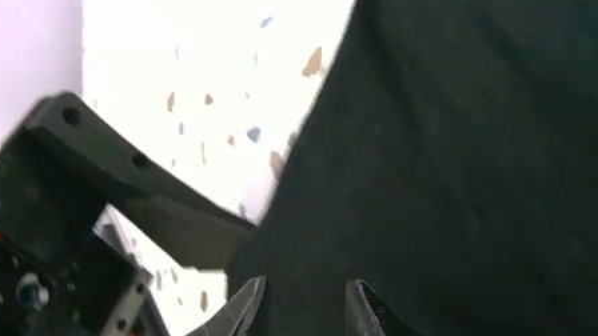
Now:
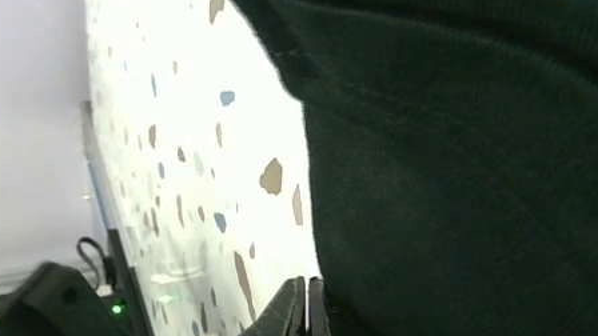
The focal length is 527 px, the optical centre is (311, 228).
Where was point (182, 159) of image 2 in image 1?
[209, 102]
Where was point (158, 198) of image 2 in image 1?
[174, 160]
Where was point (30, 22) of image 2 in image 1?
[27, 38]
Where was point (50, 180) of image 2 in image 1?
hidden
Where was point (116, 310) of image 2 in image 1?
hidden
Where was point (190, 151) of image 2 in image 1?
[223, 87]
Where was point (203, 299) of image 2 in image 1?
hidden
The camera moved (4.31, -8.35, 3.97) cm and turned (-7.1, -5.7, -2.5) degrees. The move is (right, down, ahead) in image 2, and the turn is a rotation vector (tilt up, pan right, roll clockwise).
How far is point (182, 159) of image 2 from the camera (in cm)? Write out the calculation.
Match in image 1: (209, 102)
Lens distortion: small
Corrected for the turn = (209, 102) rotated by (7.1, 5.7, 2.5) degrees = (267, 29)
Shift in y = 29 − 159 = -130 px
Pixels from centre = 29 − 228 = -199 px
Depth = (focal length × move down − pixels from centre × move ahead) ÷ shift = (527 × (-8.35) − (-199) × 3.97) ÷ (-130) = (-4400.45 − (-790.03)) ÷ (-130) = -3610.42 ÷ (-130) = 27.8 cm
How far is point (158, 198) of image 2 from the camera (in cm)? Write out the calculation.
Match in image 1: (174, 160)
Lens distortion: small
Corrected for the turn = (174, 160) rotated by (7.1, 5.7, 2.5) degrees = (231, 89)
Shift in y = 89 − 198 = -109 px
Pixels from centre = 89 − 228 = -139 px
Depth = (focal length × move down − pixels from centre × move ahead) ÷ shift = (527 × (-8.35) − (-139) × 3.97) ÷ (-109) = (-4400.45 − (-551.83)) ÷ (-109) = -3848.62 ÷ (-109) = 35.3 cm
